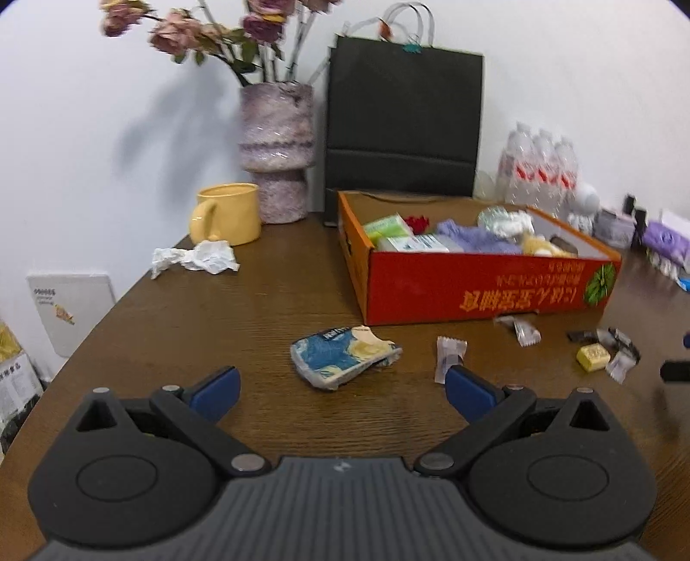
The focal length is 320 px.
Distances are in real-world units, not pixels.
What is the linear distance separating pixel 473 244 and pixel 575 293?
0.159m

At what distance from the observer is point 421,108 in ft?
1.477

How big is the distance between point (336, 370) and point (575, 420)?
5.82 inches

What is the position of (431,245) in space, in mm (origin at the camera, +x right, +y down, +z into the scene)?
(94, -47, 334)

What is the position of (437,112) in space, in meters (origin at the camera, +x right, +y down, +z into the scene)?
(0.153, -0.286, 0.451)

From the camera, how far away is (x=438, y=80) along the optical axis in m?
0.427

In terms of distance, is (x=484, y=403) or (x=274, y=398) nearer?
(x=484, y=403)

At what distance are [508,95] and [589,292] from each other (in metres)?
0.475

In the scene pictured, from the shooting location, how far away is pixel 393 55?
0.413m

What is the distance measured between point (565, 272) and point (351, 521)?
1.077 ft

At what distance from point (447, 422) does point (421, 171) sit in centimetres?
42.1

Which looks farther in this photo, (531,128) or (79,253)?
(79,253)

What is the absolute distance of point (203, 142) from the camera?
22.13 inches

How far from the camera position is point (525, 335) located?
25.9 centimetres

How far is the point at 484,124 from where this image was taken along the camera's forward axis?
55.8cm

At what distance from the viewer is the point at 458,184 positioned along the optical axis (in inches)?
19.79

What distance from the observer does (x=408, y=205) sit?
0.457 meters

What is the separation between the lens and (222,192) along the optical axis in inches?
18.48

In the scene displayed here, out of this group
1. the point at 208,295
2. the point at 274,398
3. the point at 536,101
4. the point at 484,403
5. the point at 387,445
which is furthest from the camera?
the point at 536,101

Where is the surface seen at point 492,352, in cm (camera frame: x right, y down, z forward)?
(12.6, 5.3, 24.9)

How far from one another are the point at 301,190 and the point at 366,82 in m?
0.216

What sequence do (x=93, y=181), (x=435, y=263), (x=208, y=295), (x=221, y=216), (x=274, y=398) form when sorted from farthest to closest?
(x=93, y=181) > (x=221, y=216) > (x=208, y=295) > (x=435, y=263) > (x=274, y=398)

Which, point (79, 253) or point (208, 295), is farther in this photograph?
point (79, 253)
